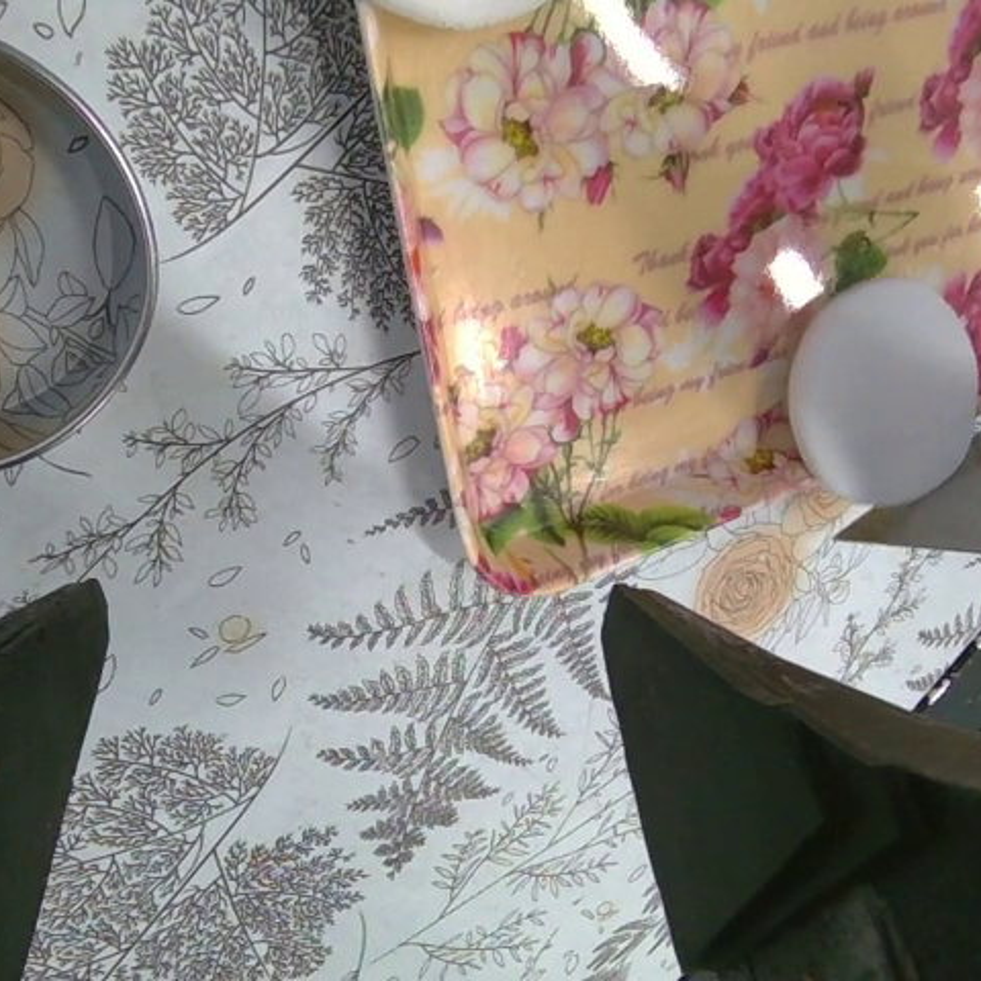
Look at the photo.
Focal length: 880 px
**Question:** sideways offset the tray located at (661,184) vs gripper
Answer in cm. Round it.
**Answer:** Probably 7 centimeters to the right.

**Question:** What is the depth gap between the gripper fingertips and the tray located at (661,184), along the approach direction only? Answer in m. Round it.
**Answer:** 0.11 meters forward.

